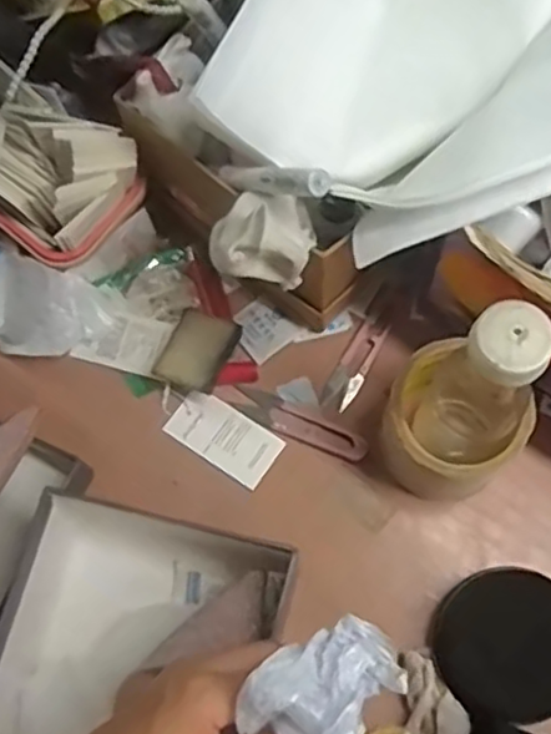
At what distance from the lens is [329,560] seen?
52.0 cm

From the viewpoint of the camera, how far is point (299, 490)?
540 millimetres

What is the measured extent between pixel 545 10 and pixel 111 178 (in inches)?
11.61

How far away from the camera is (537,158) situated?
0.41 m

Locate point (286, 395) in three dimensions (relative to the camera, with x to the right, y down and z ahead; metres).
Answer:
(0.008, 0.021, 0.568)

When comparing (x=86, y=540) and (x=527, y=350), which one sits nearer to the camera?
(x=527, y=350)

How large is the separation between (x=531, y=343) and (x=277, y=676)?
0.20m

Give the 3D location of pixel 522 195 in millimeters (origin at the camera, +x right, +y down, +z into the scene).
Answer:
(133, -92, 426)

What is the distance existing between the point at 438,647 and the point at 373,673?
0.509 ft

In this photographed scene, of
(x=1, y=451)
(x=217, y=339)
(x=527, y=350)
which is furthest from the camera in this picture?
(x=217, y=339)

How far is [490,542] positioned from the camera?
520mm

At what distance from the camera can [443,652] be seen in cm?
48.8

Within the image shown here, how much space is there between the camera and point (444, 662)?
19.12 inches

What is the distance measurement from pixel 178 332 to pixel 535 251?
0.25m

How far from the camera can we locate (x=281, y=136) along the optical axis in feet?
1.57

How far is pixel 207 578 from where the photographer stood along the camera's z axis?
1.704ft

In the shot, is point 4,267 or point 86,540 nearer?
point 86,540

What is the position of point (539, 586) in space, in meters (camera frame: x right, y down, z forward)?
(0.168, 0.140, 0.489)

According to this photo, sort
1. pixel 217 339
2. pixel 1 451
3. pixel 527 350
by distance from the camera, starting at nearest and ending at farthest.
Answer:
pixel 527 350 → pixel 1 451 → pixel 217 339

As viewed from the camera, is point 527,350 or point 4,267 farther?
point 4,267

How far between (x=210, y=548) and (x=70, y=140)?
28.8 centimetres

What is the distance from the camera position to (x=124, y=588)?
1.703ft

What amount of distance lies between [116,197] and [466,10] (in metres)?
0.26
